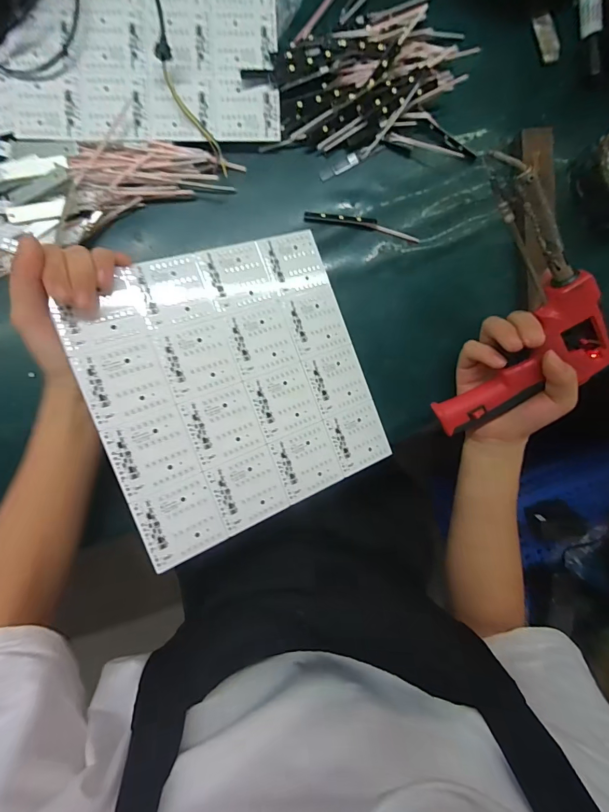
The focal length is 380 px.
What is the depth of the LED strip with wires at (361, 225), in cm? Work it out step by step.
Opposite edges: (303, 215), (418, 239)
Real span ≈ 11.0 cm
Span in pixels = √((418 - 303)² + (239 - 215)²) = 117 px
Distance = focal length · real span / span in pixels = 380 · 11.0 / 117 = 35.7 cm
